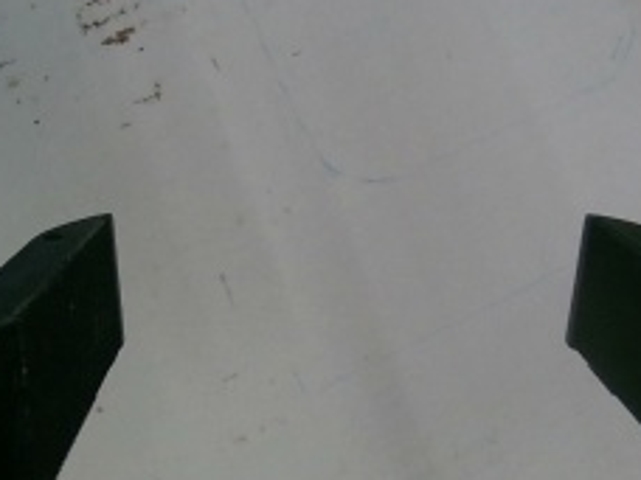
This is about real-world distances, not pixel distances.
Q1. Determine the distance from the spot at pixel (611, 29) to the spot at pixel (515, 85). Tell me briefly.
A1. Around 5.8 cm.

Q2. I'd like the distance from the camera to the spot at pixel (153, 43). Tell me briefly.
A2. I'd say 28.1 cm.

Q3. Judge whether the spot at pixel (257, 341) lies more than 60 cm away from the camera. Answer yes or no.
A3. No

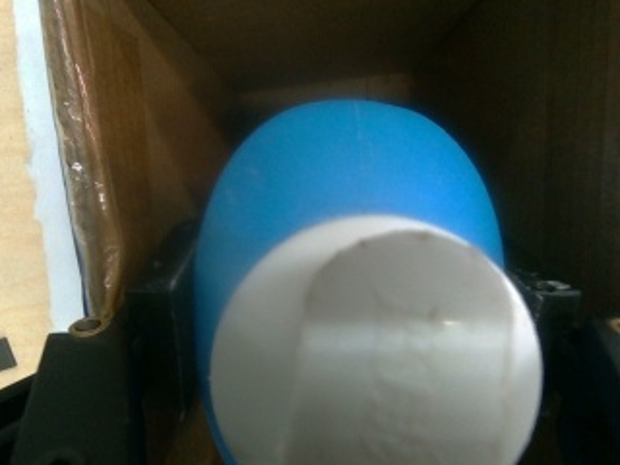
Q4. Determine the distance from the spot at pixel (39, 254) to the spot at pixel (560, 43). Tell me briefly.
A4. Around 27.7 cm.

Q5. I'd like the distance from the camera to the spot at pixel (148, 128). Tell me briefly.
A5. I'd say 9.5 cm.

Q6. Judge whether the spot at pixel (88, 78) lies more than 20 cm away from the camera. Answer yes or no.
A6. No

